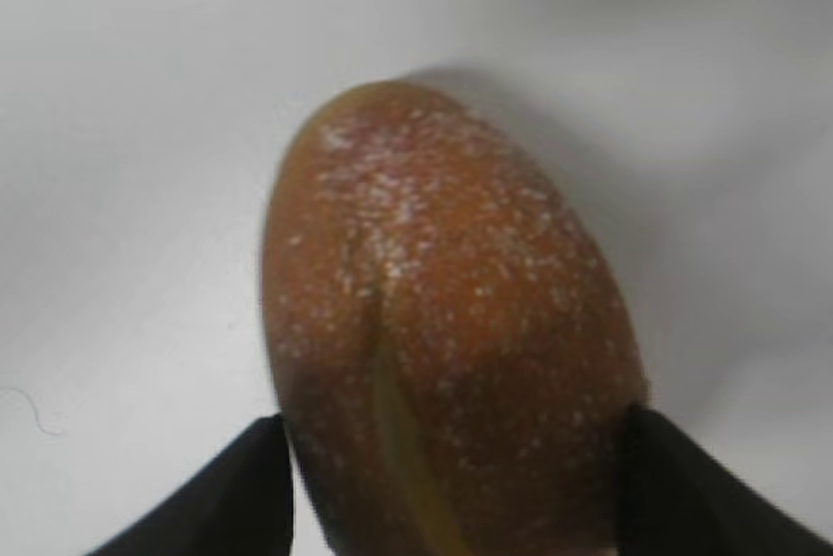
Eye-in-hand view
In the gripper frame, the vertical correction needed to align with the bread at x=450, y=355 is 2.5 cm up.
The bread at x=450, y=355 sits 10.3 cm from the camera.
